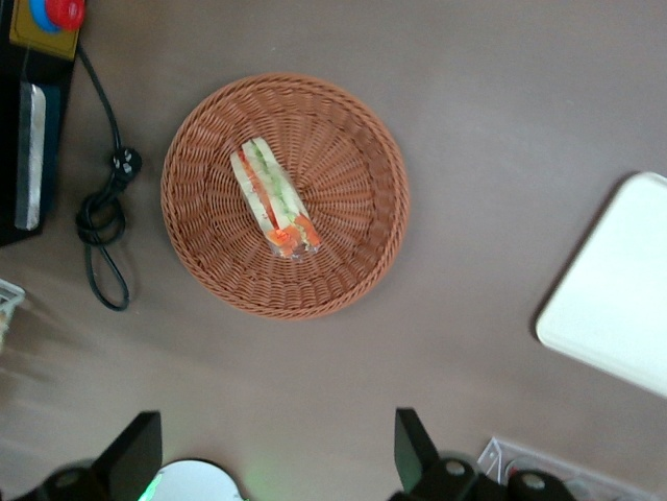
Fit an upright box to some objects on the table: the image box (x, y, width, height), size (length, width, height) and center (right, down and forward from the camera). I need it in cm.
1. black power cable: [76, 45, 66, 266]; [31.9, 8.5, 2.7]; [-28.7, -8.4, 51.7] cm

